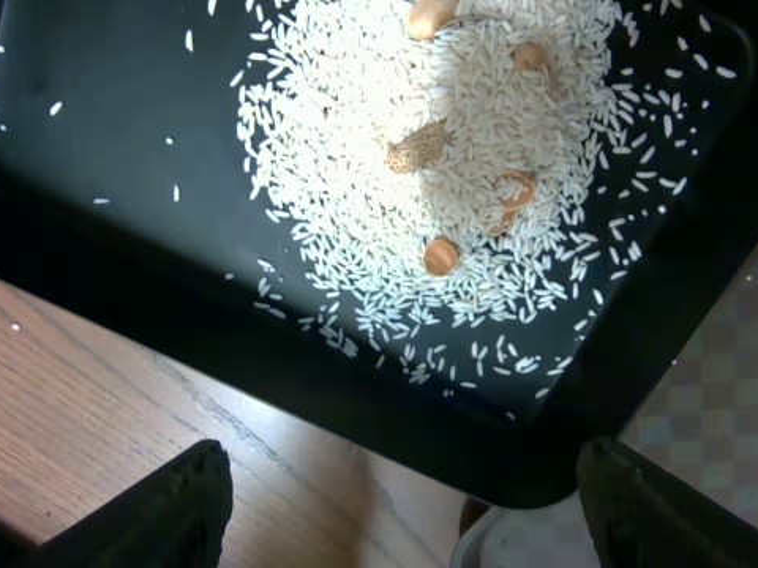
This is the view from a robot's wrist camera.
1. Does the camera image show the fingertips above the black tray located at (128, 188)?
no
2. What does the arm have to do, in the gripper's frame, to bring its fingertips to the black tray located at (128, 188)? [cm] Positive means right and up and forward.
-10, 2, 12
